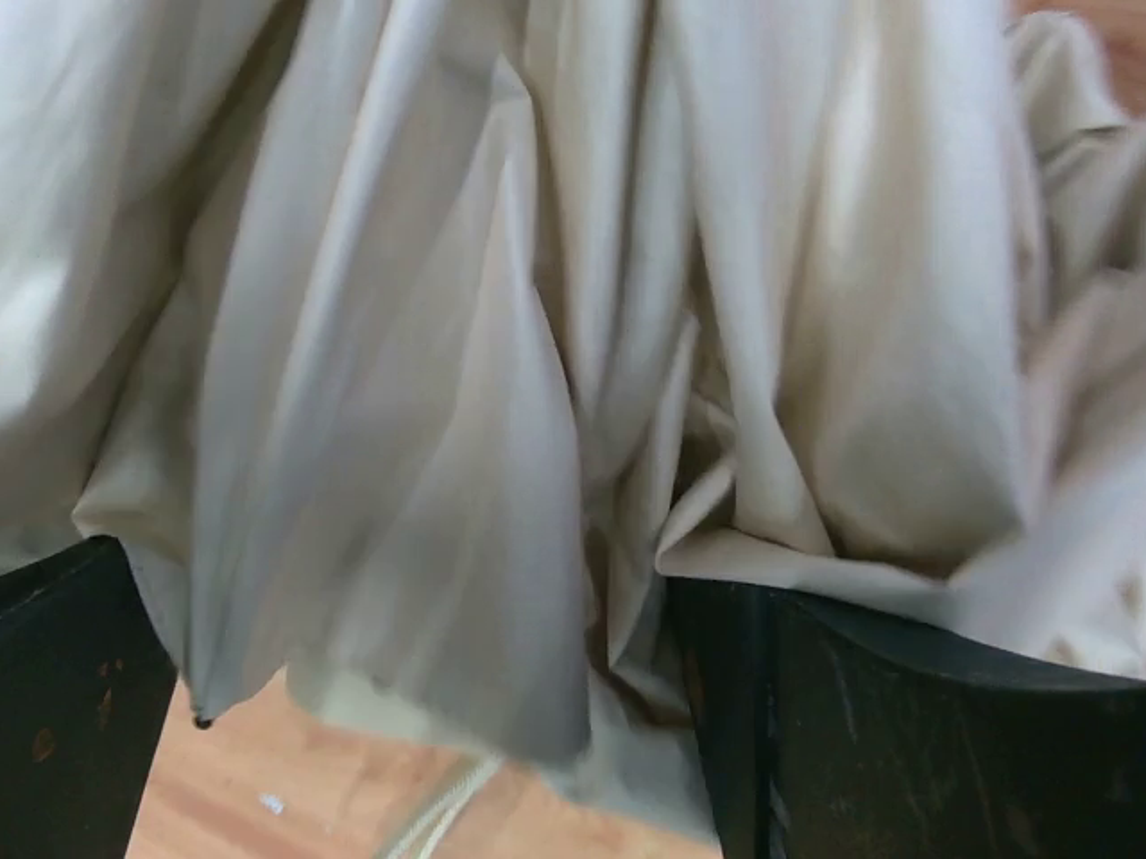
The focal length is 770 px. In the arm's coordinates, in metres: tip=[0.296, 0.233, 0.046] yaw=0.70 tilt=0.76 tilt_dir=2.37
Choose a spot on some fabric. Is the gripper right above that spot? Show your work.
Fabric: at (477, 312)
Going straight down, the gripper lands at: (430, 517)
Error right in the image ~ 0.013 m
Error up in the image ~ 0.039 m
Image right, in the arm's axes = (cos(yaw), sin(yaw)) = (cos(0.70), sin(0.70)) = (0.765, 0.644)
Image up, in the arm's axes = (-sin(yaw), cos(yaw)) = (-0.644, 0.765)
Move = error right * image right + error up * image up = 0.013 * (0.765, 0.644) + 0.039 * (-0.644, 0.765) = (-0.015, 0.038) m
Goal = tip + move = (0.296, 0.233) + (-0.015, 0.038) = (0.281, 0.271) m
Length of the move = sqrt((-0.015)**2 + 0.038**2) = 0.041 m
Lined up (within 0.02 m)? 0.041 >= 0.02, so no
